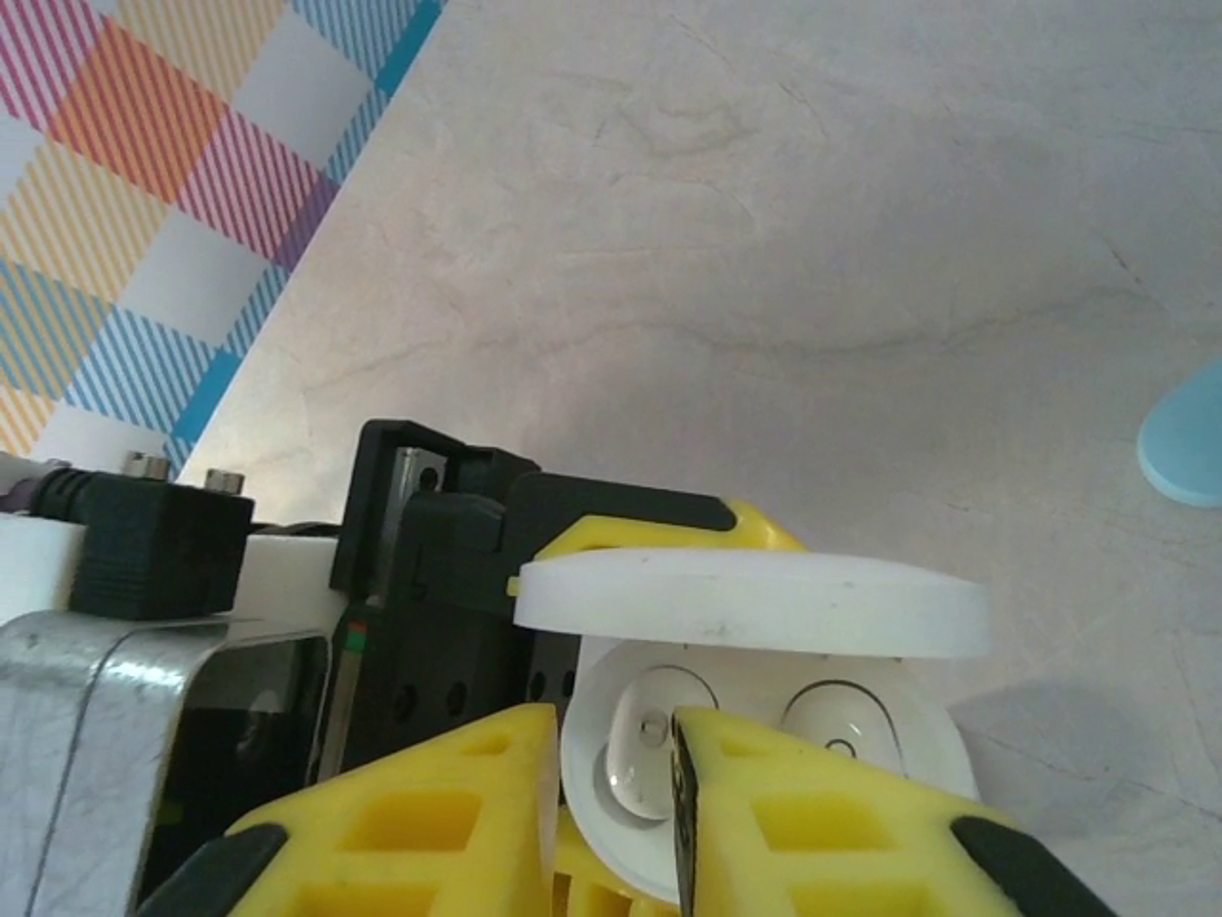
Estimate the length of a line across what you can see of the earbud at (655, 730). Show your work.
Actual size ~ 2.2 cm
Endpoints: (625, 807), (680, 668)
Size in pixels = sqrt((680 - 625)**2 + (807 - 668)**2) = 149 px
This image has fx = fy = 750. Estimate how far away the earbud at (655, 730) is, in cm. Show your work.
Depth = focal length * actual size / size in pixels = 750 * 2.2 / 149 = 11.1 cm
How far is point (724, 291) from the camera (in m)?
0.383
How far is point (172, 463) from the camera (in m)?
0.656
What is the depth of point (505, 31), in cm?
53.5
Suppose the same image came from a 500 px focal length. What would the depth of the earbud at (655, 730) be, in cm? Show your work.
Depth = focal length * actual size / size in pixels = 500 * 2.2 / 149 = 7.4 cm
